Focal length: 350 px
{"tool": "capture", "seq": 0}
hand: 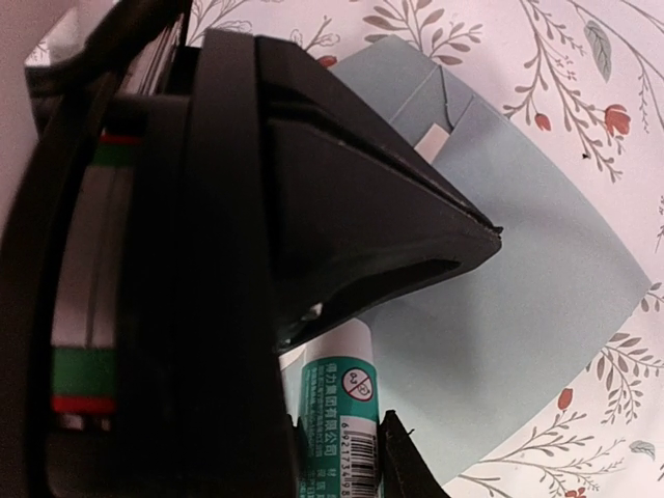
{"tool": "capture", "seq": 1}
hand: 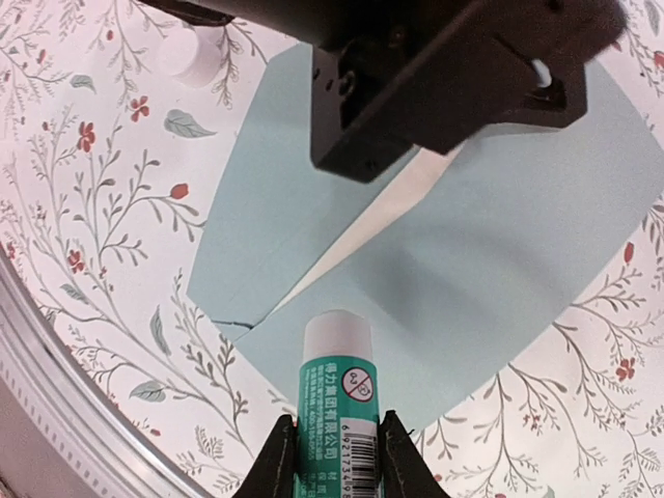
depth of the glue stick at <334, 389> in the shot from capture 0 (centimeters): 8.5
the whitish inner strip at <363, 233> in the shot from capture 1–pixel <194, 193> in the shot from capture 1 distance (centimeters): 8.2
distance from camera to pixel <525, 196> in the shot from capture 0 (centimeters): 10.1
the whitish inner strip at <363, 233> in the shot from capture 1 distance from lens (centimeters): 14.7
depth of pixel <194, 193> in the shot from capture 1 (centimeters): 15.9
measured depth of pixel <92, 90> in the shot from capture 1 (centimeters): 16.4
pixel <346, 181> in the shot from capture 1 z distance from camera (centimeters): 14.5
